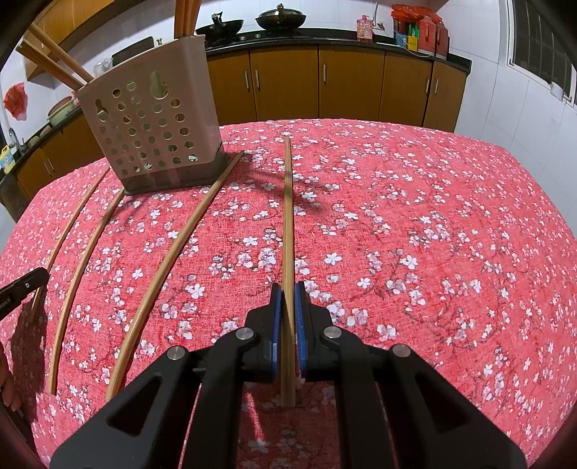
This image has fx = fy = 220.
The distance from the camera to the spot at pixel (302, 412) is 8.5 centimeters.
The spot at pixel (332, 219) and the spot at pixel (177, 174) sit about 15.6 centimeters from each other.
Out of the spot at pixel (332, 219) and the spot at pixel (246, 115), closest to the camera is the spot at pixel (332, 219).
